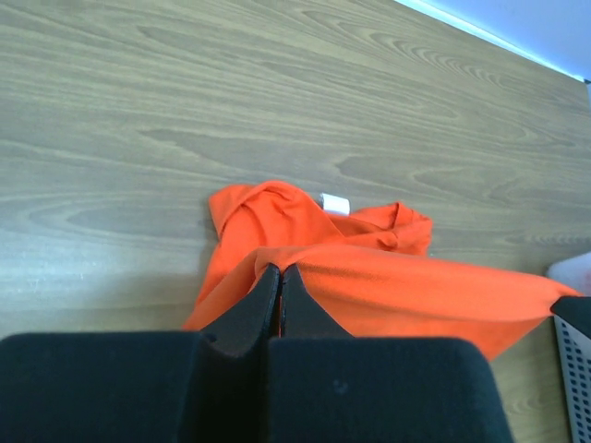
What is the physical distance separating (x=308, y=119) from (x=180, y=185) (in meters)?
0.15

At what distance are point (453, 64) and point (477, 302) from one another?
399 millimetres

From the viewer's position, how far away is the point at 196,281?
29.9cm

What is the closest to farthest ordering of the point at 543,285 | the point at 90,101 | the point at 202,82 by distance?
the point at 543,285, the point at 90,101, the point at 202,82

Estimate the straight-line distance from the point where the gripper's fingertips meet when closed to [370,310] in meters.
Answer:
0.07

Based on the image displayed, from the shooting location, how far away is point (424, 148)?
0.44 m

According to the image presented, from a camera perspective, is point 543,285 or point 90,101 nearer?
point 543,285

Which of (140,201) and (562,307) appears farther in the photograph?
(140,201)

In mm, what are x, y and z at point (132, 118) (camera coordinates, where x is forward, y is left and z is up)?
(295, 136, 88)

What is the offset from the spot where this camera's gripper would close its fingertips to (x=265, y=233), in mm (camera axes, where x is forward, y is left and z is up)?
(161, 21, 12)

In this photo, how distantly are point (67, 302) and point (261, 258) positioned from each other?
0.18m

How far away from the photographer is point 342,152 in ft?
1.26

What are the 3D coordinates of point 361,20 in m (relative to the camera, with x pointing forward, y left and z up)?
(0.427, -0.076, 0.244)

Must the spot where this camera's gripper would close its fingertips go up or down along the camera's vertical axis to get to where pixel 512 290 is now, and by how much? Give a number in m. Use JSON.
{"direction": "down", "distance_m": 0.022}

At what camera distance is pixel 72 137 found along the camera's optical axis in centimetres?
27.4

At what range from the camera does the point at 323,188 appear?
36.7cm

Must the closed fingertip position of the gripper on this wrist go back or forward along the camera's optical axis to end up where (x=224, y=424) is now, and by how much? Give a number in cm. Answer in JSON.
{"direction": "back", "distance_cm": 9.9}

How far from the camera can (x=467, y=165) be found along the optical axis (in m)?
0.47

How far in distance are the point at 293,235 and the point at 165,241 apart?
0.11 m

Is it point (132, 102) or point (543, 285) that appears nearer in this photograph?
point (543, 285)

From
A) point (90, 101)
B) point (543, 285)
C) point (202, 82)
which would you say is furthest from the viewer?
point (202, 82)

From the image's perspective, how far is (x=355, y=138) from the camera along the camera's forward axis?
39.6cm

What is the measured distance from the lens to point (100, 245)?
271mm

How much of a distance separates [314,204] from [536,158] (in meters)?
0.42

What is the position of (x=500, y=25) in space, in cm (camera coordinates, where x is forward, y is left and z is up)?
(53.9, -30.6, 30.3)

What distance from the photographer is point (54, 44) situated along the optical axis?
0.911ft

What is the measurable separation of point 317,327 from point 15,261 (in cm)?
25.9
